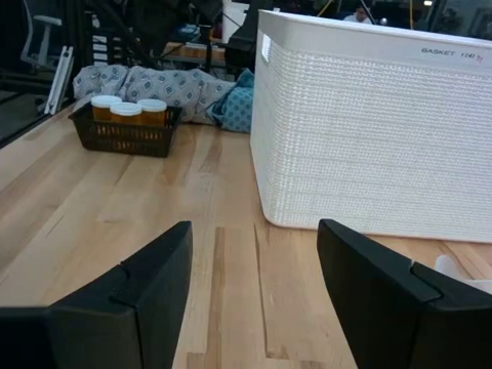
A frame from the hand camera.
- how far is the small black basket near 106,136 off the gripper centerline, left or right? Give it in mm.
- 192 mm to the left.
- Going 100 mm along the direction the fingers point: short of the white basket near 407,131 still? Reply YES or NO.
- YES
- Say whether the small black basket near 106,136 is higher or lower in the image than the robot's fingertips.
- In the image, the small black basket near 106,136 appears higher than the robot's fingertips.
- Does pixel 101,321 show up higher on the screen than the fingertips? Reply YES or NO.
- NO.
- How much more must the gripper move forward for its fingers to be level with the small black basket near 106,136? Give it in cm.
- Something like 38.3 cm.
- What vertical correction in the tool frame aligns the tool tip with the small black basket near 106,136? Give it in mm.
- Go 50 mm down.
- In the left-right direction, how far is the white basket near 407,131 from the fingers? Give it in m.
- Just about 0.161 m to the right.
